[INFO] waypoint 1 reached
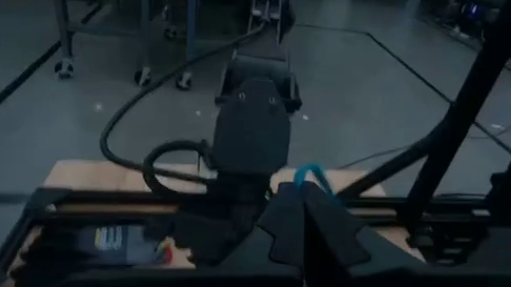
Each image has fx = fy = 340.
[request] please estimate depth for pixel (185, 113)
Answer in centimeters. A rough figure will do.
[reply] 243 cm.
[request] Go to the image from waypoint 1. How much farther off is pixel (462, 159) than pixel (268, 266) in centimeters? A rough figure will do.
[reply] 239 cm.
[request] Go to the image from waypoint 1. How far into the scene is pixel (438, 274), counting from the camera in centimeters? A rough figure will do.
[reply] 4 cm.
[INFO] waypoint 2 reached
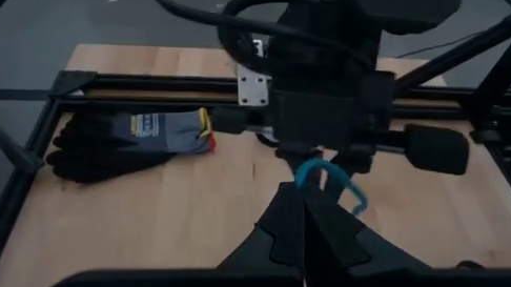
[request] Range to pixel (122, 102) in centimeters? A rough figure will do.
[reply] 55 cm.
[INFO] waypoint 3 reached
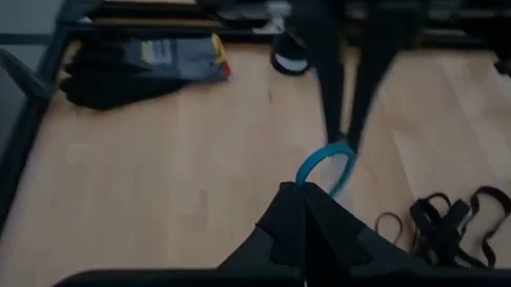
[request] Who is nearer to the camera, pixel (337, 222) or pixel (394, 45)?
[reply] Pixel (337, 222).
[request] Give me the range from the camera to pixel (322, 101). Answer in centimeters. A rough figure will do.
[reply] 19 cm.
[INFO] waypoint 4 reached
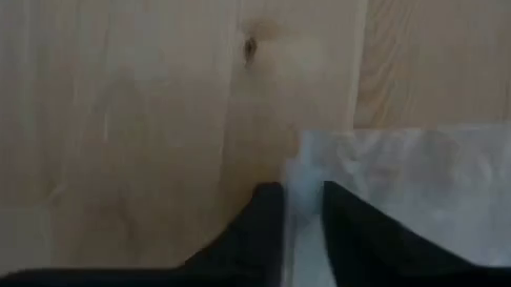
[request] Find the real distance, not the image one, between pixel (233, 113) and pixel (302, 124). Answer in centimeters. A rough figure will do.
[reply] 2 cm.
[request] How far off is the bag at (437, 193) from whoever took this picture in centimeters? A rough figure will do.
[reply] 11 cm.
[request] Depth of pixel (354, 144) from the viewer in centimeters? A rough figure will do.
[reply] 10 cm.
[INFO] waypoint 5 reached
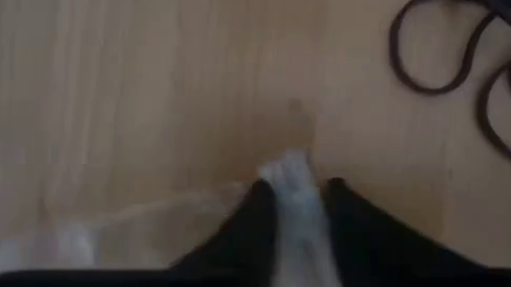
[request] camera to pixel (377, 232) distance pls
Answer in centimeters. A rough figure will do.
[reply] 7 cm.
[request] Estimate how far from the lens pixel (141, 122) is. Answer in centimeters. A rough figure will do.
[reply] 9 cm.
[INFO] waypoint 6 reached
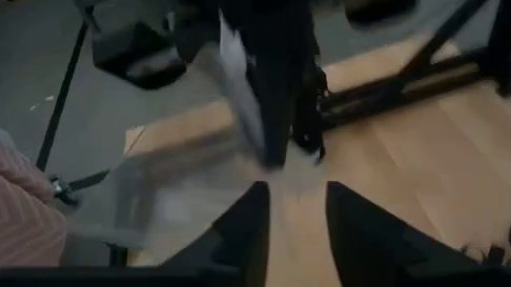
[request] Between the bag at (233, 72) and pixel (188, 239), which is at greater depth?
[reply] Pixel (188, 239).
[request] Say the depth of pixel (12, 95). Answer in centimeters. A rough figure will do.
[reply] 262 cm.
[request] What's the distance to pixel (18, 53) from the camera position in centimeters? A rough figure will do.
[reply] 309 cm.
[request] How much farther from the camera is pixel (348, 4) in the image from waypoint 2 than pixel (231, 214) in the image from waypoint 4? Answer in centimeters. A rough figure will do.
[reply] 7 cm.
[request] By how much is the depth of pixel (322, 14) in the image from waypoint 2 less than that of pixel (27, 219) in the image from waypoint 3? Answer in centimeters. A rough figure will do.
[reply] 18 cm.
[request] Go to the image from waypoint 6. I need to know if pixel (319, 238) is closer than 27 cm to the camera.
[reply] Nope.
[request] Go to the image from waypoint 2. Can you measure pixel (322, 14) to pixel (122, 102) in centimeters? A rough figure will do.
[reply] 43 cm.
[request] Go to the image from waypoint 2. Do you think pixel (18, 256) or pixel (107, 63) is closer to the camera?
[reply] Pixel (18, 256).
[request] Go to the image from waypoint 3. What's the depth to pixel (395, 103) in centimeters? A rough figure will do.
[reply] 51 cm.
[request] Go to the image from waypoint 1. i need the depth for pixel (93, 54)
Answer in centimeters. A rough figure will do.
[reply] 306 cm.
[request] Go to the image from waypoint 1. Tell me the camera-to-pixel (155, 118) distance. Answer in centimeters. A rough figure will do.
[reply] 233 cm.
